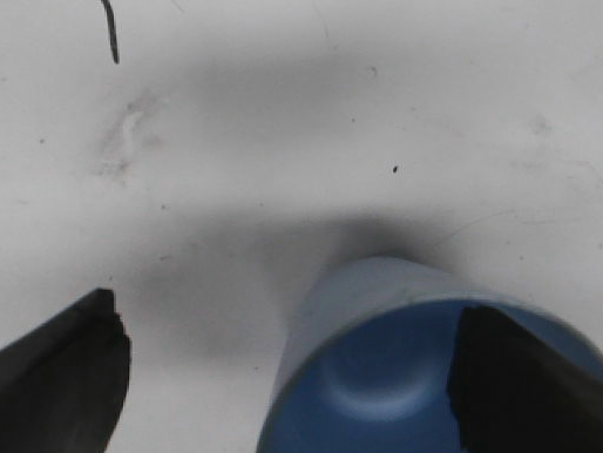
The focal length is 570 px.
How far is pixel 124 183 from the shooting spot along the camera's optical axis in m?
0.181

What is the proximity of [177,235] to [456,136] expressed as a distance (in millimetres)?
95

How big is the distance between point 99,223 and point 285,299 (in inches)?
2.51

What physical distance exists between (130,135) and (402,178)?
8.7 centimetres

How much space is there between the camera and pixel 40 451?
0.084 meters

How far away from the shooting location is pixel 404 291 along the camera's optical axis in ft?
0.552

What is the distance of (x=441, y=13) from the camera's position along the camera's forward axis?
7.06 inches

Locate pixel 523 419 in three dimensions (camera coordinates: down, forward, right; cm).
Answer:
(3.0, 9.2, 3.5)

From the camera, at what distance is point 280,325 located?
0.618 ft

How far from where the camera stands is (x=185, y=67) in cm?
17.7

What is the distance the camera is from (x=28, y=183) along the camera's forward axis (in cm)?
17.9

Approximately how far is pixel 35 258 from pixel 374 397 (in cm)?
11.7

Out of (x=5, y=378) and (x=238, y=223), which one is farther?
(x=238, y=223)

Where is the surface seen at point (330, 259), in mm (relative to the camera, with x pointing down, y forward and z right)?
(11, 187, 9)

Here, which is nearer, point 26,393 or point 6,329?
point 26,393

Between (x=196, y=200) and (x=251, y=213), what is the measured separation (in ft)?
0.059

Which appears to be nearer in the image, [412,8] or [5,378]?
[5,378]

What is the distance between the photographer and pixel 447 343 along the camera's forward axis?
7.49 inches

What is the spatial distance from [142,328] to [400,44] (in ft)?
0.400

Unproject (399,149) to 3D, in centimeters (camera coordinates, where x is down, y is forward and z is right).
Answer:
(-2.5, 18.4, 3.1)

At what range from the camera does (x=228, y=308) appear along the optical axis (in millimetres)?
187
